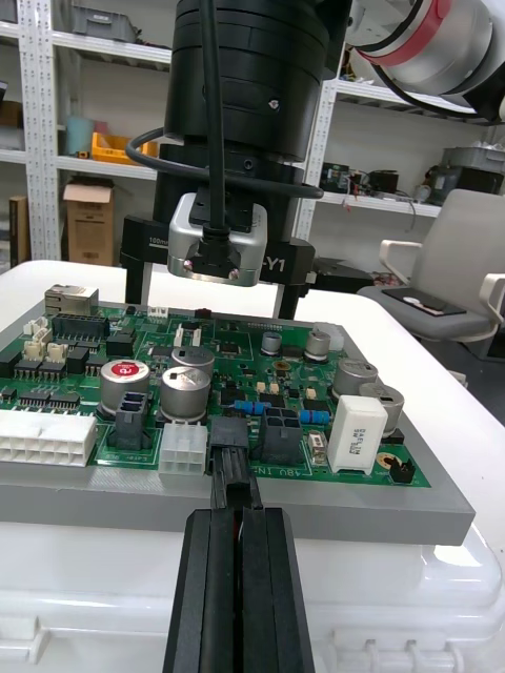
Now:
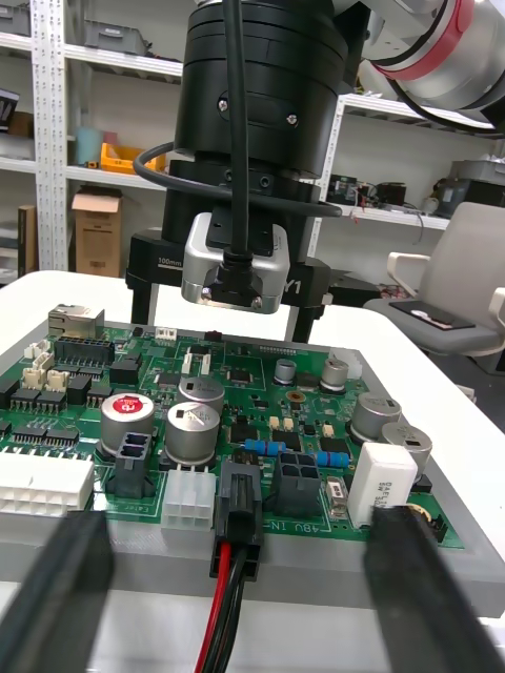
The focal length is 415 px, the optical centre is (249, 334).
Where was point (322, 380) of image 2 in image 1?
[306, 350]
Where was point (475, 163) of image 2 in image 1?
[466, 150]
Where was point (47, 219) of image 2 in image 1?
[39, 210]
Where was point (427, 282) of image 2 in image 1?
[419, 269]
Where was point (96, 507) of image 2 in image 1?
[99, 458]
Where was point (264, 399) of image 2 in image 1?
[252, 367]
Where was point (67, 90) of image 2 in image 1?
[56, 79]
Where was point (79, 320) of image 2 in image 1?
[75, 299]
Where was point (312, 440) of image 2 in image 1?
[296, 401]
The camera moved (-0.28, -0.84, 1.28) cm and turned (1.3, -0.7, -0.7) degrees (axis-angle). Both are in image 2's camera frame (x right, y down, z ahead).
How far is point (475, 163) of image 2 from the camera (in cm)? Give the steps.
Match in image 1: (466, 150)
Lens distortion: small
With the camera's turn undone = (466, 150) rotated by (-1.3, 0.7, 0.7) degrees = (473, 163)
Parallax in x = 473 − 475 = -2 px, too small to triangulate
Depth by eye ≈ 241.4 cm
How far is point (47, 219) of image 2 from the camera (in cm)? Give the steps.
Match in image 1: (39, 210)
Lens distortion: small
With the camera's turn undone = (39, 210) rotated by (-1.3, 0.7, 0.7) degrees = (48, 218)
Parallax in x = 48 − 47 = 1 px, too small to triangulate
Depth by eye ≈ 220.3 cm
